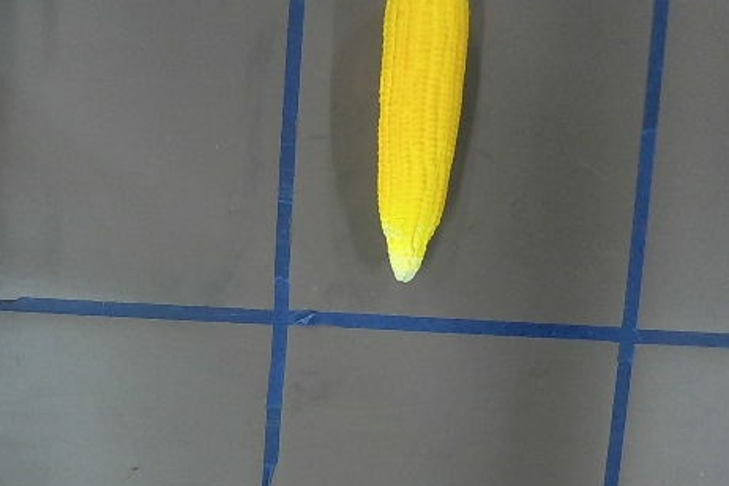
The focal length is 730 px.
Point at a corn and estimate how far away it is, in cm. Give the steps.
Location: (426, 24)
Endpoints: (379, 121), (458, 126)
Span in pixels = sqrt((458 - 379)^2 + (126 - 121)^2) = 79 px
Real span ≈ 4.7 cm
Depth = focal length * real span / span in pixels = 730 * 4.7 / 79 = 43.4 cm
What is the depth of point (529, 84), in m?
0.48
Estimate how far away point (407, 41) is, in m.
0.43
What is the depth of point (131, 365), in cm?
49.4
